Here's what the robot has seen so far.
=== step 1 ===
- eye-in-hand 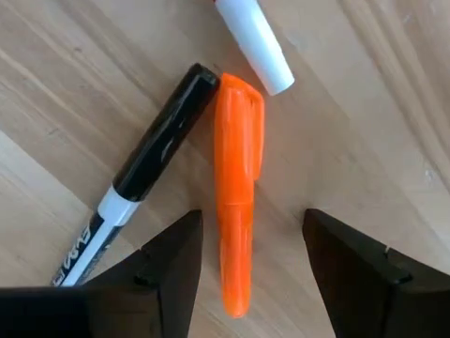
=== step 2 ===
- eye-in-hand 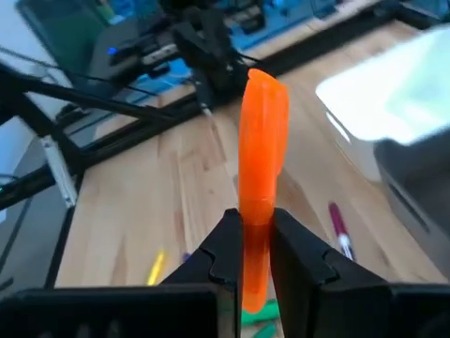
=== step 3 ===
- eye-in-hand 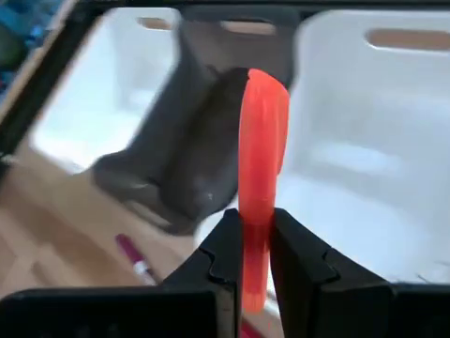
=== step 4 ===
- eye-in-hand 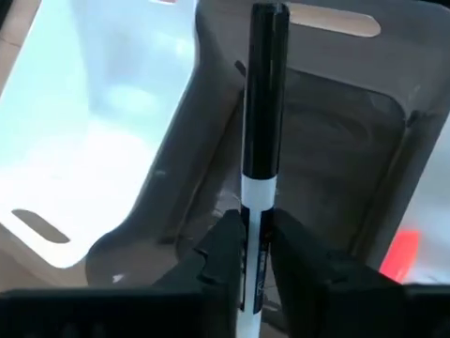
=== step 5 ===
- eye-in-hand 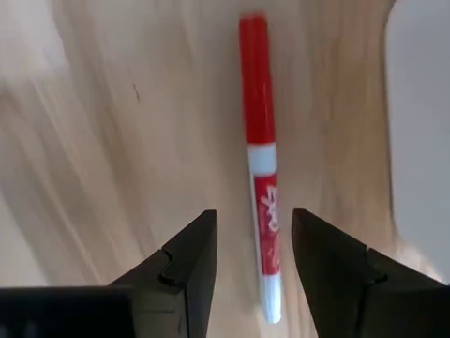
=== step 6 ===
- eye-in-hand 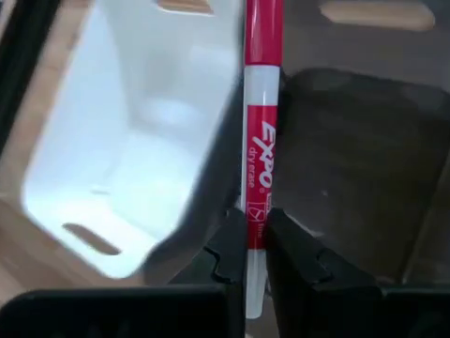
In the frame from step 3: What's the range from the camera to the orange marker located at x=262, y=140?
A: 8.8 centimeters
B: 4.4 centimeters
A

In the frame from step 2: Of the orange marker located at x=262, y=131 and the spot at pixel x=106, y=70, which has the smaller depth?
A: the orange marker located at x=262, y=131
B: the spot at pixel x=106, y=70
A

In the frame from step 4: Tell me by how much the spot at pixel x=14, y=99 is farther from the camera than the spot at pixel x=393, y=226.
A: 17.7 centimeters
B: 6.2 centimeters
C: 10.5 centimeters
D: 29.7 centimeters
B

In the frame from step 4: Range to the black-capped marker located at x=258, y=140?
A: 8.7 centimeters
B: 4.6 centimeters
A

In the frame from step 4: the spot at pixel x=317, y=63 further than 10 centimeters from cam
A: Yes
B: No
A

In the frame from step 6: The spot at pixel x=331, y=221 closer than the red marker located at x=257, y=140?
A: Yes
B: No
B

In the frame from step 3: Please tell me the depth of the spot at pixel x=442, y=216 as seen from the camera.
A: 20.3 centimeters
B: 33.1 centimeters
A

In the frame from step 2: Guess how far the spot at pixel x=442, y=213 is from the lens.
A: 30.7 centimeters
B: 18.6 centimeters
A

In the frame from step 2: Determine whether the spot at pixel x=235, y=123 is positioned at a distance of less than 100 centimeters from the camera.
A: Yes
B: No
A

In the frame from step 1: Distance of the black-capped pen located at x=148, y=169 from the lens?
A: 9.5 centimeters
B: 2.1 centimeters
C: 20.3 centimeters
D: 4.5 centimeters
A

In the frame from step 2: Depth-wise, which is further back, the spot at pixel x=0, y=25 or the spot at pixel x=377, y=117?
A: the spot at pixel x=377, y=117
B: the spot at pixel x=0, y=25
B

